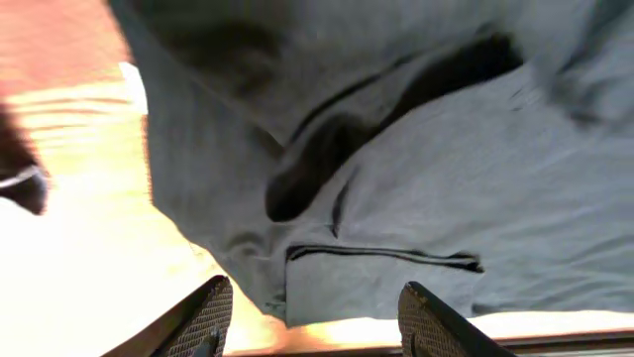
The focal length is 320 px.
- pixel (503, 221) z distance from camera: 9.4 inches.
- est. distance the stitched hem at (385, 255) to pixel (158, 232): 7.1 inches.
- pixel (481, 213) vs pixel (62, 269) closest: Pixel (481, 213).
